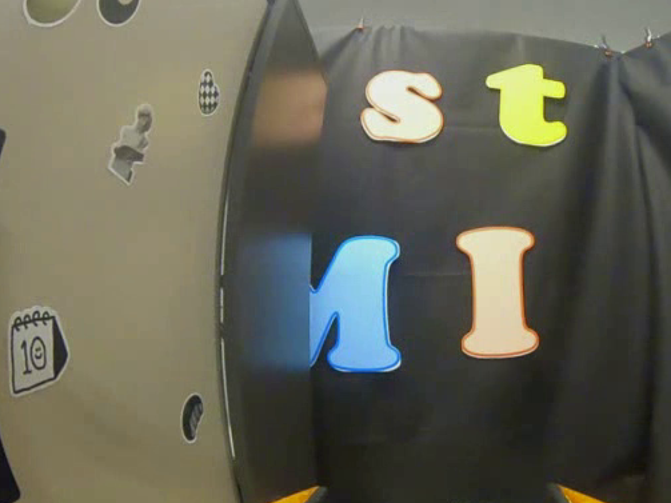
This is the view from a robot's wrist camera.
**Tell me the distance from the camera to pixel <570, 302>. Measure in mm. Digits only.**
701

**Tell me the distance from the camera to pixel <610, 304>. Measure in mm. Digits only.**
658

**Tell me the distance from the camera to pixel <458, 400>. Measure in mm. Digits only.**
694

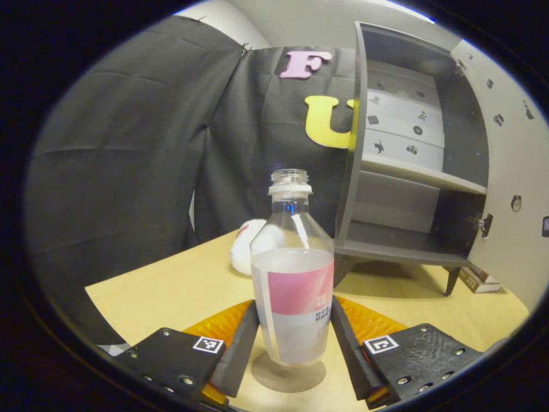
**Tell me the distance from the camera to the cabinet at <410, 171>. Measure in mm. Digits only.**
298

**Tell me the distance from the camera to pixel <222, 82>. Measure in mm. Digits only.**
911

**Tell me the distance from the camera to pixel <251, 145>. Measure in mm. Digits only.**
930

